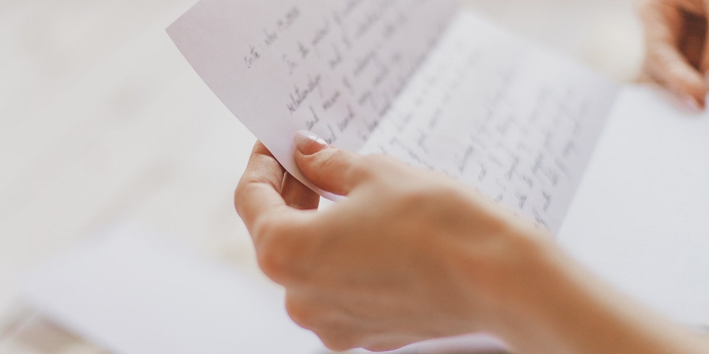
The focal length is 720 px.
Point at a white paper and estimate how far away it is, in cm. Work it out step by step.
Location: (406, 99)
Edge pixels: (169, 32), (594, 138)
Span in the image = √((594 − 169)² + (138 − 32)²) = 438 px
Actual span ≈ 18.5 cm
Distance from the camera = focal length × actual span / span in the image = 720 × 18.5 / 438 = 30.4 cm
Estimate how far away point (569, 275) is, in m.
0.211
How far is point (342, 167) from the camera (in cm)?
24.4
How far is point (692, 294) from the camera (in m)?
0.268
